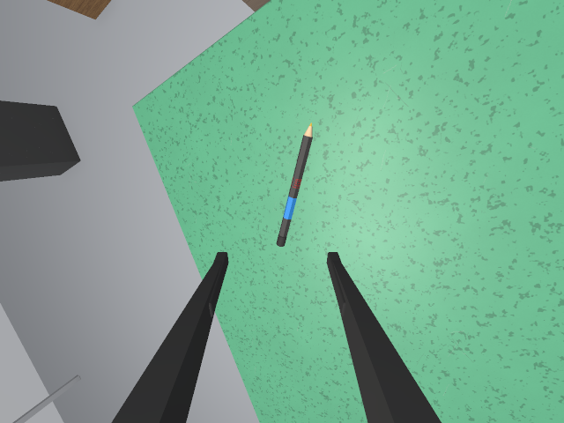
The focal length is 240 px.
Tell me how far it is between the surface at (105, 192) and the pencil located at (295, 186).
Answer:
approx 1646 mm
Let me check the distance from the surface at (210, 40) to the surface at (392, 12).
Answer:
The distance is about 981 mm.
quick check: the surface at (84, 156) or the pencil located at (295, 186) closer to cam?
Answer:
I'd say the pencil located at (295, 186).
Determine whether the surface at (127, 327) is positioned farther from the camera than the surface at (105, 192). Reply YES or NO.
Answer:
YES
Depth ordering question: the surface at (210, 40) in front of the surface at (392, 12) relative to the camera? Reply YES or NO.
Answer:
NO
